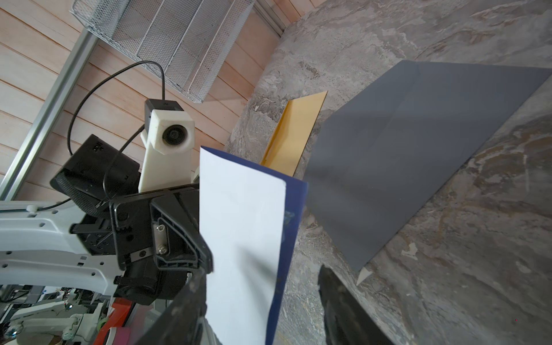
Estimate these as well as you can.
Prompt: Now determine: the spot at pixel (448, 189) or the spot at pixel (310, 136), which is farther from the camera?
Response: The spot at pixel (310, 136) is deeper.

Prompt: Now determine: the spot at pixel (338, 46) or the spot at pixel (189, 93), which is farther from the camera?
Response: The spot at pixel (189, 93) is deeper.

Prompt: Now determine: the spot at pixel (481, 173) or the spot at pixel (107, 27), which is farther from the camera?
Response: The spot at pixel (107, 27) is deeper.

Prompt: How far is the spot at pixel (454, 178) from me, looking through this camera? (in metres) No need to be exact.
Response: Estimated at 0.17 m.

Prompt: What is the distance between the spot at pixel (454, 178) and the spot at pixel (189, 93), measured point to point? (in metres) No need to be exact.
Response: That's roughly 0.59 m.

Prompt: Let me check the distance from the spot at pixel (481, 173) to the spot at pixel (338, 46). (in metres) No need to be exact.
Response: 0.33 m or so.

